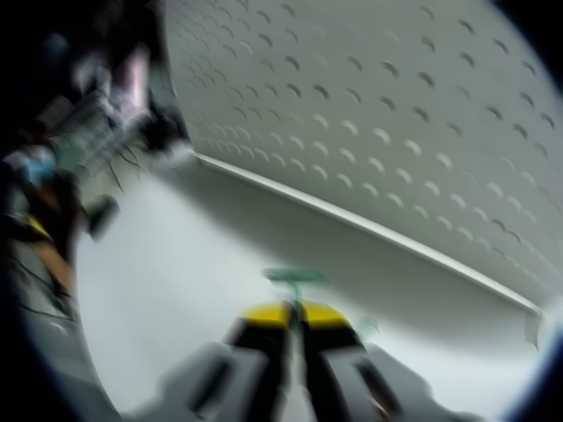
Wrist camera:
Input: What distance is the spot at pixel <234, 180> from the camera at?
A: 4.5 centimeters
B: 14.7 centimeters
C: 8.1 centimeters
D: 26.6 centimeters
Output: D
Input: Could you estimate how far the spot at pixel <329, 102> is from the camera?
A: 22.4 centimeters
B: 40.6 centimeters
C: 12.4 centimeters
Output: C
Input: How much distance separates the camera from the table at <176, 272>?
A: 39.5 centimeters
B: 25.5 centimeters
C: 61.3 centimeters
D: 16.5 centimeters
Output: D
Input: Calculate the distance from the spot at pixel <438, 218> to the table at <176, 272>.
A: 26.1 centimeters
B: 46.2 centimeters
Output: A
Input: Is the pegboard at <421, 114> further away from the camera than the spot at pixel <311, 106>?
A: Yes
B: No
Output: B
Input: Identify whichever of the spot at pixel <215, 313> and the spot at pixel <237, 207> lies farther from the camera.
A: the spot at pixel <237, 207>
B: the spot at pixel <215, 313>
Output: A
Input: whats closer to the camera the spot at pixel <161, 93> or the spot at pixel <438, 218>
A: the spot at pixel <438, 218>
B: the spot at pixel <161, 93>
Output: A
